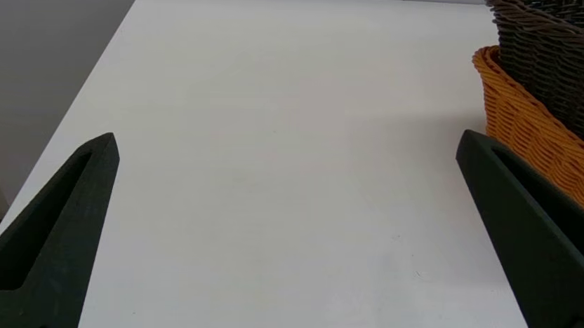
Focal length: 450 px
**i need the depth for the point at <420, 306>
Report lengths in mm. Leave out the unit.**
320

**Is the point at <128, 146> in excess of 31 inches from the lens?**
no

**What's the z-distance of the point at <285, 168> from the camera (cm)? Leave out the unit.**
41.0

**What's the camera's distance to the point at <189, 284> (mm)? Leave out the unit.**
313

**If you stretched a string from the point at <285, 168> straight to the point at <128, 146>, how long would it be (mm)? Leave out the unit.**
148

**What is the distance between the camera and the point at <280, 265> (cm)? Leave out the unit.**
33.3

